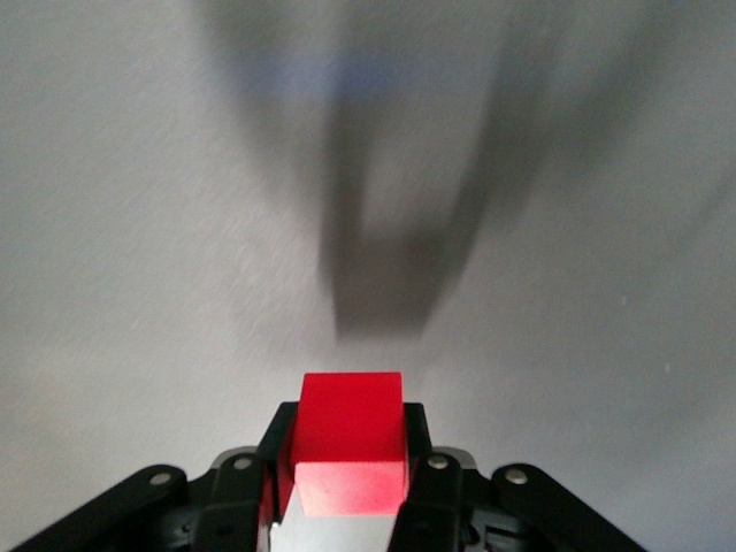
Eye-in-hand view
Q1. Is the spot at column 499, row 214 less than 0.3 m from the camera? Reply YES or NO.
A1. YES

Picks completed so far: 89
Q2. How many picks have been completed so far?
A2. 89 picks

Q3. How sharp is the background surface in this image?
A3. Somewhat soft and grainy

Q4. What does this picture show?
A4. A black gripper is holding a red block in front of a plain grey surface with shadows on it.

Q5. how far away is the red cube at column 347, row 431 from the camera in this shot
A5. roughly 0.138 m

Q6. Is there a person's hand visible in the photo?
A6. No, there is no hand in view.

